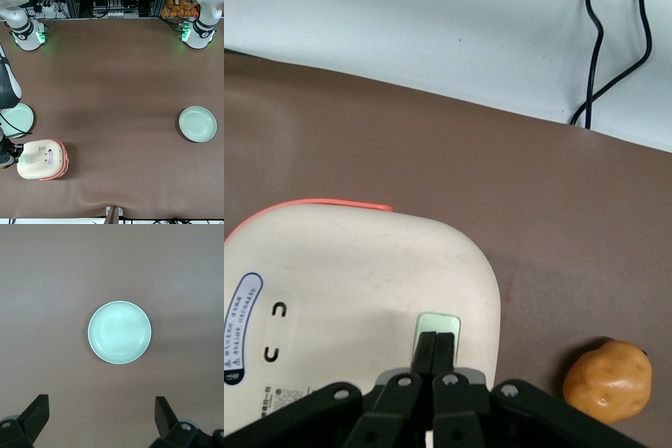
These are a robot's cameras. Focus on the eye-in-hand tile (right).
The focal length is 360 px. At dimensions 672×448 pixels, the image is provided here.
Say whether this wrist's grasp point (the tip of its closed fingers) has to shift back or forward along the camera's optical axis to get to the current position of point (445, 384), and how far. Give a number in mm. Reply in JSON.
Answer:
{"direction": "back", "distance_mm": 47}

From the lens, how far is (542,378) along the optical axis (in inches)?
15.11

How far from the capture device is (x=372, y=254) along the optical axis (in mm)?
223

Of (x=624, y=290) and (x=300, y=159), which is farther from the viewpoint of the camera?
(x=300, y=159)

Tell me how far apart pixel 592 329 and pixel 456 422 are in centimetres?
35.4

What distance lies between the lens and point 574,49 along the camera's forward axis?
0.447 m

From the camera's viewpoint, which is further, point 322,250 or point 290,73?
point 290,73

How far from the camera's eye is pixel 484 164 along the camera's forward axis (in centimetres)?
42.0

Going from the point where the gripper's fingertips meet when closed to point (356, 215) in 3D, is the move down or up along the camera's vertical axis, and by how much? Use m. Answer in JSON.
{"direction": "up", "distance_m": 0.059}

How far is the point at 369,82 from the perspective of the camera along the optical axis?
1.437ft

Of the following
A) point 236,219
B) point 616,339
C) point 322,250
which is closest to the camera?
point 322,250

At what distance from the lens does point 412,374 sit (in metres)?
0.118

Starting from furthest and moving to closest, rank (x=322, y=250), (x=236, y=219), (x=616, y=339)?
(x=236, y=219) > (x=616, y=339) > (x=322, y=250)

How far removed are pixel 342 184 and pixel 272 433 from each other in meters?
0.355

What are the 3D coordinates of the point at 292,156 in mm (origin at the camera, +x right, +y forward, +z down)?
(-181, 426, -79)

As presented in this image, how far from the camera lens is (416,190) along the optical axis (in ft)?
1.370

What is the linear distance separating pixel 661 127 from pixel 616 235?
0.498 feet

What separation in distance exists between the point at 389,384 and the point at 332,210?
0.493ft

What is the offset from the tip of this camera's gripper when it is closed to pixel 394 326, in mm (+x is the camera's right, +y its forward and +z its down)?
(-29, 59, 7)

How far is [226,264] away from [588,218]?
13.87 inches

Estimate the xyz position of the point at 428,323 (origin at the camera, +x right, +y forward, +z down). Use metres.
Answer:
(-0.011, 0.213, 0.059)

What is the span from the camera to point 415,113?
0.431m

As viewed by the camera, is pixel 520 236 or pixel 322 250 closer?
pixel 322 250

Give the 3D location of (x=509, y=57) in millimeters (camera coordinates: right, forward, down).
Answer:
(78, 447, -209)

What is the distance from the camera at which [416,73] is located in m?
0.446

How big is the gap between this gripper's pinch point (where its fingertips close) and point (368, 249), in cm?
9.1

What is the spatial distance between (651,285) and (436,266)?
0.299 metres
